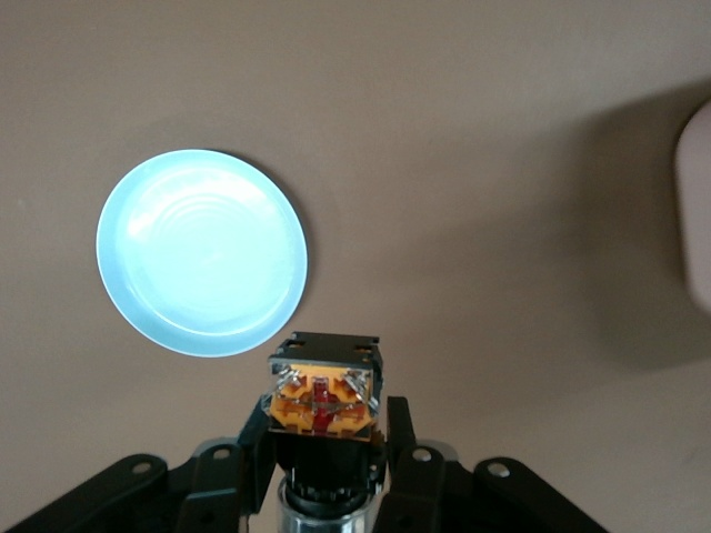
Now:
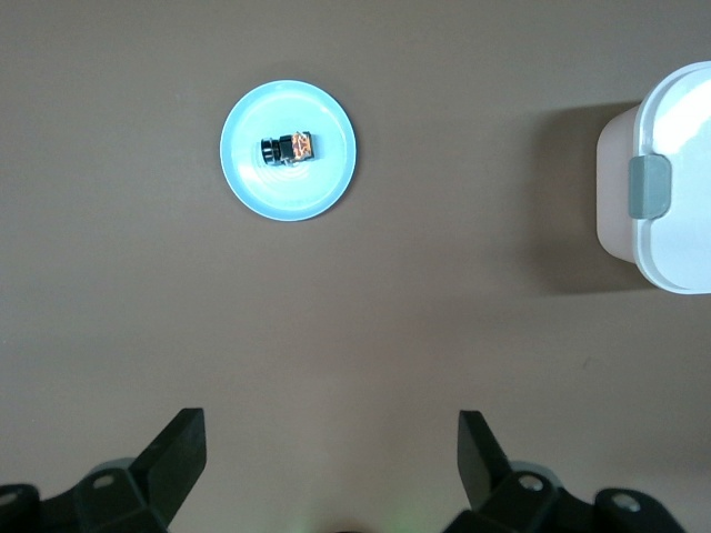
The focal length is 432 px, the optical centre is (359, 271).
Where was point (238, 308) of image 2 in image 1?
hidden
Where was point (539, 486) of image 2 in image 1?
on the gripper
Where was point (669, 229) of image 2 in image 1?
out of view
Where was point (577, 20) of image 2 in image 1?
out of view
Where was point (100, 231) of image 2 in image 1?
out of view
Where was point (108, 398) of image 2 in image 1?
out of view
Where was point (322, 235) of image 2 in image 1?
hidden
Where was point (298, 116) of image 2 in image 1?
[206, 197]
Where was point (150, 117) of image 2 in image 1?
out of view
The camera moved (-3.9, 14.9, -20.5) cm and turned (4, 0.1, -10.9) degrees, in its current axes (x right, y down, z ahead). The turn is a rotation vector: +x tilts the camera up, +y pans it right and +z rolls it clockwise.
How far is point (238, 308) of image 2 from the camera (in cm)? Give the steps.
Match in image 1: hidden, so can't triangulate
Depth ≈ 63.6 cm
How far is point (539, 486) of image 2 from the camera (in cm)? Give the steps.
Match in image 1: it moves with the camera, so can't triangulate
Depth ≈ 10.3 cm
